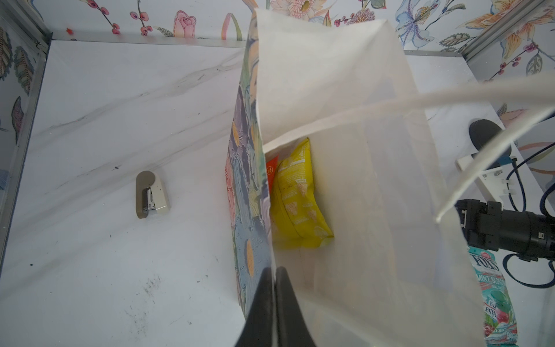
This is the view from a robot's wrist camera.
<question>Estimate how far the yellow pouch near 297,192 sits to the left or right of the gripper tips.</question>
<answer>It comes to 3.2 centimeters to the right.</answer>
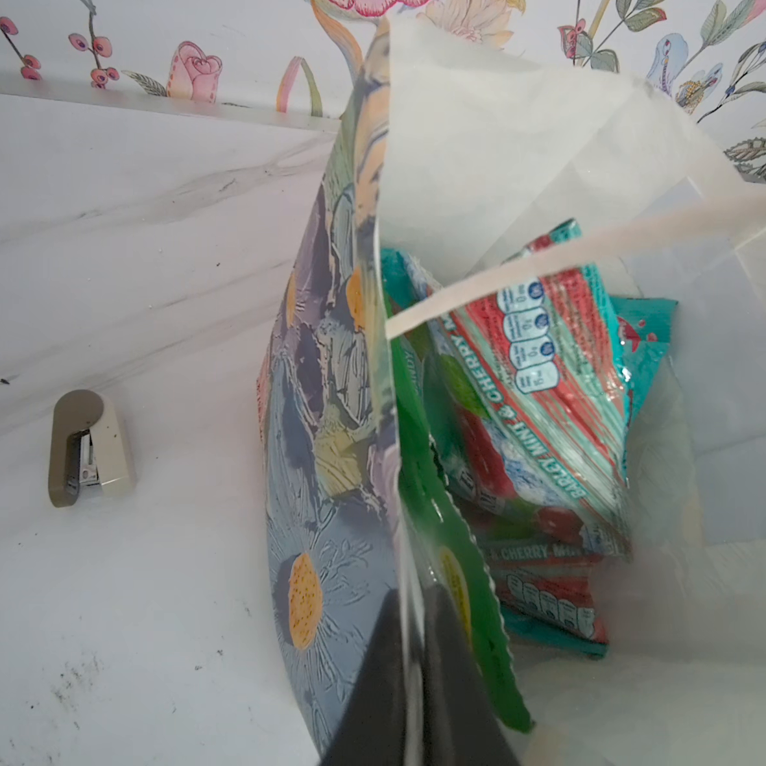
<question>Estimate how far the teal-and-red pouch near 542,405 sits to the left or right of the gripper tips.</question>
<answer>It comes to 5.1 centimeters to the right.</answer>
